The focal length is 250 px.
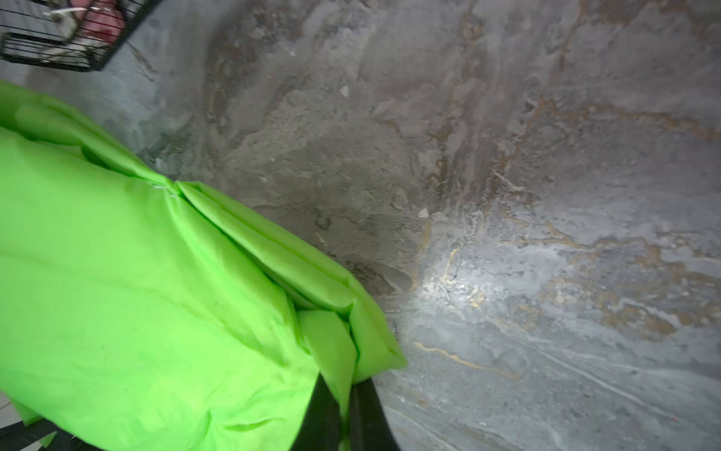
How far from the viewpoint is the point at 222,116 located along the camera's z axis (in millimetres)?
217

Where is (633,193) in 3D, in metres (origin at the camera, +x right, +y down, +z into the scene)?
(0.125, -0.012, 0.111)

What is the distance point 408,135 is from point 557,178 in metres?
0.077

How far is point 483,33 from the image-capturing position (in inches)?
4.75

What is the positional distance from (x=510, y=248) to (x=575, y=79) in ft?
0.254

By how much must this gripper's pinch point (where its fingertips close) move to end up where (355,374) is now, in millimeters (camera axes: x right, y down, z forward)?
(1, -7, -16)

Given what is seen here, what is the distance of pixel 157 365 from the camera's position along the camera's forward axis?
15.5 cm

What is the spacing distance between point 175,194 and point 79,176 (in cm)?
5.2

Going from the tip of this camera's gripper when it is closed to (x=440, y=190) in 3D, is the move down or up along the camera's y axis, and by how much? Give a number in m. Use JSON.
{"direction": "up", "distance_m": 0.069}

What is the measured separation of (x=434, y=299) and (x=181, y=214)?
149mm

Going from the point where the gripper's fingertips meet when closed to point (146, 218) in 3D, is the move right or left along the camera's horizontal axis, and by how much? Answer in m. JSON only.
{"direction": "left", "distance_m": 0.089}

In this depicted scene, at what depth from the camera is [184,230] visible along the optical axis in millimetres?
101

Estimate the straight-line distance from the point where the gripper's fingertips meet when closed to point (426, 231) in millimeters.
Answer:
91

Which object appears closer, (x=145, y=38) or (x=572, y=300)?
(x=572, y=300)

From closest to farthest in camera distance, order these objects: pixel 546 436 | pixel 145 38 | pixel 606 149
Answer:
pixel 606 149, pixel 546 436, pixel 145 38

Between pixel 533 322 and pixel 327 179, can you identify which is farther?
pixel 327 179

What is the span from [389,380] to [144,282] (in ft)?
0.589

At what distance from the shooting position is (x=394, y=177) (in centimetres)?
15.9

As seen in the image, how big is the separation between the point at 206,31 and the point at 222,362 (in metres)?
0.225

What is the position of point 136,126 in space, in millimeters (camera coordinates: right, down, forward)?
(-241, -102, 284)

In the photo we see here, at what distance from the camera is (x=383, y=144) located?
15.7 cm

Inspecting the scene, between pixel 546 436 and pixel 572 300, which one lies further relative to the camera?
pixel 546 436

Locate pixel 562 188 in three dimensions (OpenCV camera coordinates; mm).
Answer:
(103, -16, 122)

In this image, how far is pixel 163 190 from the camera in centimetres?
10.4

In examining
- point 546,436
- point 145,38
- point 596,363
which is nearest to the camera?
point 596,363

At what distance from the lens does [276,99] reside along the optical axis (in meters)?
0.186

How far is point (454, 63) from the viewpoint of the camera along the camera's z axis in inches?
5.08
